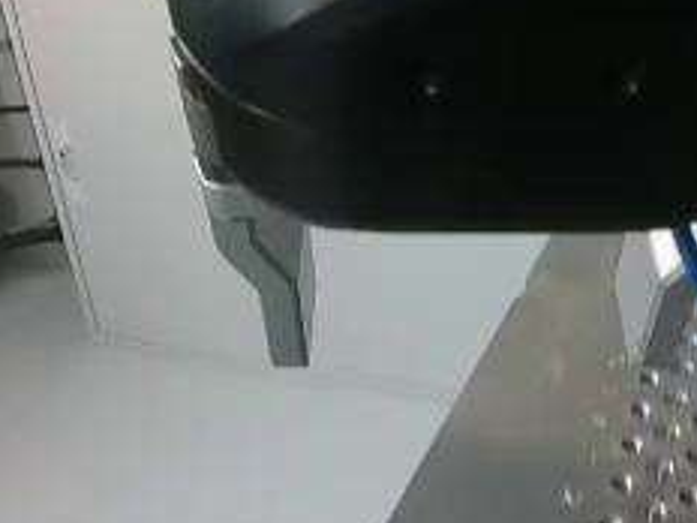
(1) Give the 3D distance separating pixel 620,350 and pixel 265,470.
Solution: 1.050 meters
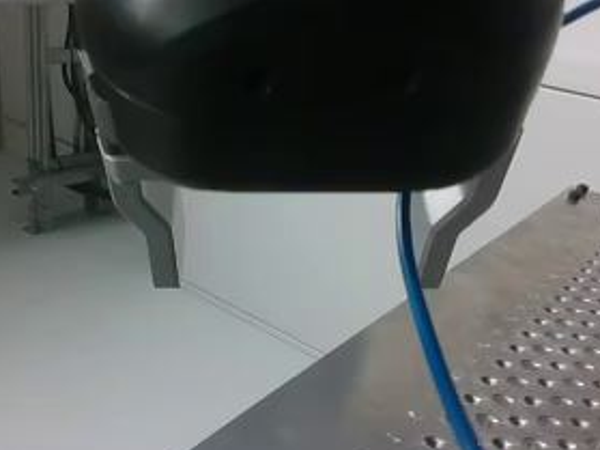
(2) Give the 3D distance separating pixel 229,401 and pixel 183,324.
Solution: 0.290 meters
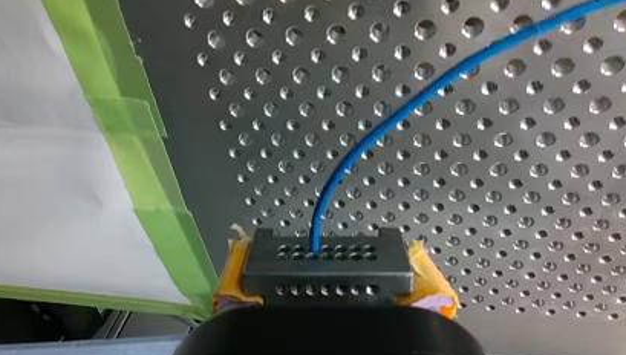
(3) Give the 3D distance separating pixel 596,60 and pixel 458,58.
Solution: 0.058 meters
